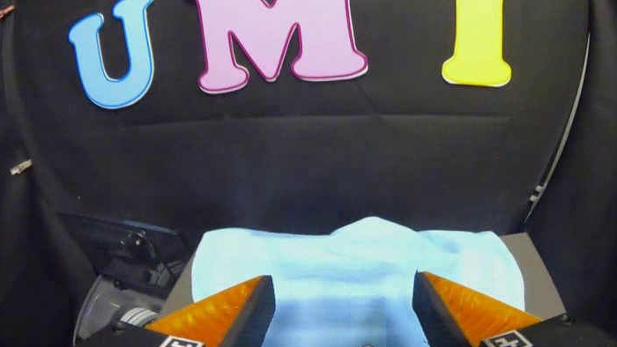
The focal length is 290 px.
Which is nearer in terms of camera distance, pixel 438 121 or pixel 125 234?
pixel 125 234

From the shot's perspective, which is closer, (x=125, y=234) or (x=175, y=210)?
(x=125, y=234)

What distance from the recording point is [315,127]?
58.7 cm

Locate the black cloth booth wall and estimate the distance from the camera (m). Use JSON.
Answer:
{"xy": [301, 156], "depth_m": 0.629}

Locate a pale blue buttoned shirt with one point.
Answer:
(355,270)

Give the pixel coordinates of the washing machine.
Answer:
(116,288)

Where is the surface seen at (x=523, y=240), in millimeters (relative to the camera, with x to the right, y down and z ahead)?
(228, 89, 242)

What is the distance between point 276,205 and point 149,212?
43.4cm

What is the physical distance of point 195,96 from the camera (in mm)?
585

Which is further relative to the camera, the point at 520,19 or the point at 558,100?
the point at 558,100

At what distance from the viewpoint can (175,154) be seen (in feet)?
2.21

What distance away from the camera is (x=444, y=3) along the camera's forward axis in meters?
0.40

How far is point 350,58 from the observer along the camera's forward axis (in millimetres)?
499

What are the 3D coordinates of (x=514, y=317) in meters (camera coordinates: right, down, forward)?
(0.081, 0.071, 0.082)

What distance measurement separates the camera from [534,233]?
25.08 inches

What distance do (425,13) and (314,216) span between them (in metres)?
0.58

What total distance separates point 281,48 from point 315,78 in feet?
0.32

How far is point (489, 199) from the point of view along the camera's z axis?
0.63 meters

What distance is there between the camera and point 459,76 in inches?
18.90

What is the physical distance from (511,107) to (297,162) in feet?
1.63
